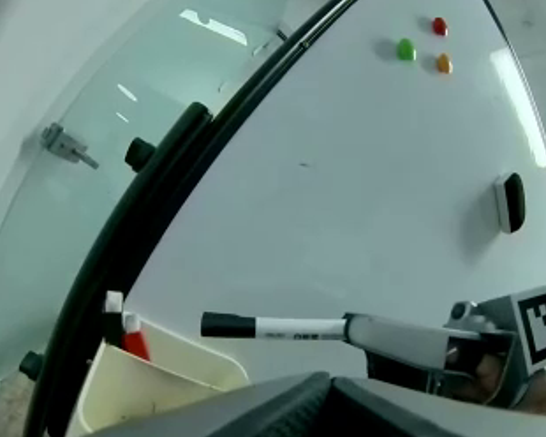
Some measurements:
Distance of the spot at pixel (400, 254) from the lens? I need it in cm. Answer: 29.4 cm.
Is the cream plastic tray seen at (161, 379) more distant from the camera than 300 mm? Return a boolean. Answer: False
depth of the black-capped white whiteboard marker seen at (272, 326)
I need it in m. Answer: 0.180 m.
